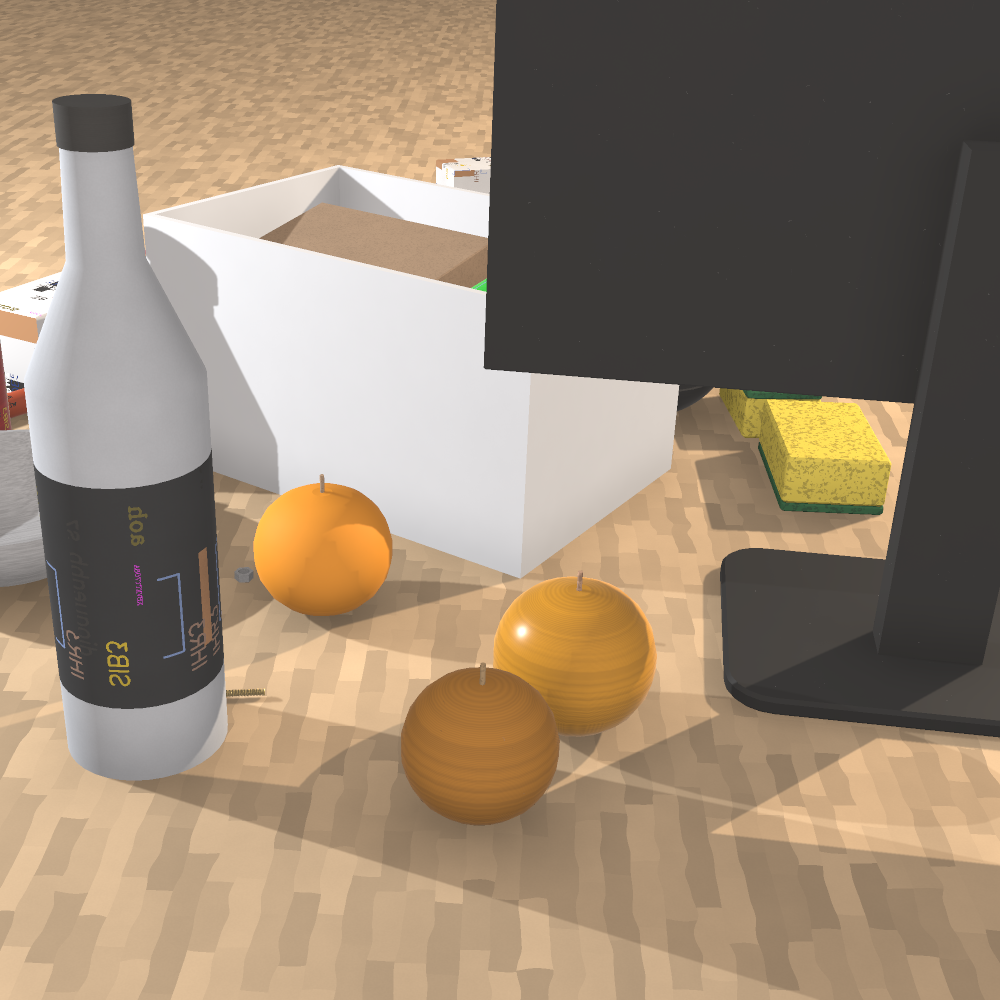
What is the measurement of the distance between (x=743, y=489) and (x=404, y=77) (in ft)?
5.69

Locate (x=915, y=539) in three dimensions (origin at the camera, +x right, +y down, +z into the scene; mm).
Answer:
(215, 20, 709)

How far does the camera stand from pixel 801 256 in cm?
68.0

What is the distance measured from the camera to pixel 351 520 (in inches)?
29.24

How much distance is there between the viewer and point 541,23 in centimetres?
64.9

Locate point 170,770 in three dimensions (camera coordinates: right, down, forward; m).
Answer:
(-0.154, 0.126, 0.639)

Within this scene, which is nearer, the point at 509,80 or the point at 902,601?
the point at 509,80

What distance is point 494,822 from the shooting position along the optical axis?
0.60m

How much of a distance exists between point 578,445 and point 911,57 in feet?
0.99

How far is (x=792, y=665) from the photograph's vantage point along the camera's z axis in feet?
2.39

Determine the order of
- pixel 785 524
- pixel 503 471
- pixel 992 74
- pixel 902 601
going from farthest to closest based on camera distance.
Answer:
pixel 785 524
pixel 503 471
pixel 902 601
pixel 992 74

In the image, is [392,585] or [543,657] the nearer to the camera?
[543,657]

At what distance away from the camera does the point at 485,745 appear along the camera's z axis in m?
0.58

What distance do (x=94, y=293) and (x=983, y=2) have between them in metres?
0.41

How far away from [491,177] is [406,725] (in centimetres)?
27.4

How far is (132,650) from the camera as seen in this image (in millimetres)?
605

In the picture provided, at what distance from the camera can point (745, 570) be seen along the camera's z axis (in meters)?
0.82
